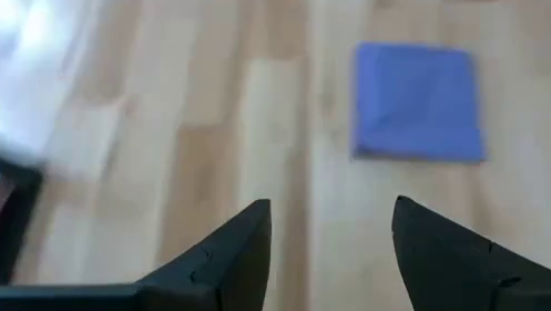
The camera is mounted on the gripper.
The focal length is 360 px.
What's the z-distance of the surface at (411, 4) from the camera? approx. 10 in
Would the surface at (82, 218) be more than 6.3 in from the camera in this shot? yes
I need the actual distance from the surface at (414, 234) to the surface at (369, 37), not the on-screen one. approx. 7 in
